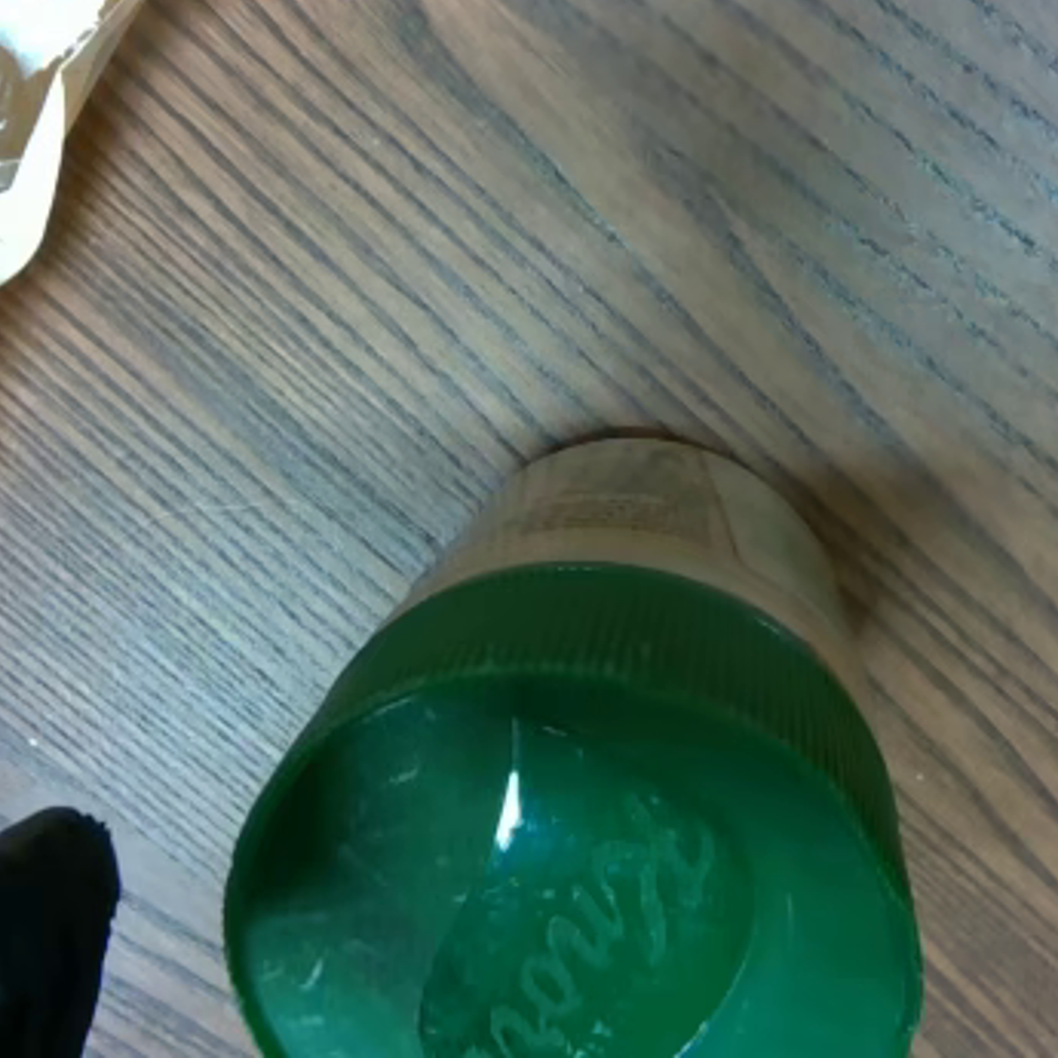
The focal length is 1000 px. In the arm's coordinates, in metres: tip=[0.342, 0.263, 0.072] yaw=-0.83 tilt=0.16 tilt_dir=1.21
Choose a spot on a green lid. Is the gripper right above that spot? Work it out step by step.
Green lid: at (565, 863)
Spot straight below the gripper: (620, 867)
Gap right in the image: about -0.004 m
Gap up in the image: about 0.005 m
Image right, in the arm's axes = (cos(yaw), sin(yaw)) = (cos(-0.83), sin(-0.83)) = (0.675, -0.738)
Image up, in the arm's axes = (-sin(yaw), cos(yaw)) = (0.738, 0.675)
Move = gap right * image right + gap up * image up = -0.004 * (0.675, -0.738) + 0.005 * (0.738, 0.675) = (0.001, 0.006) m
New position = tip + move = (0.342, 0.263) + (0.001, 0.006) = (0.343, 0.269) m
Length of the move = sqrt(0.001^2 + 0.006^2) = 0.006 m
Lined up (within 0.02 m)? 0.006 < 0.02, so yes
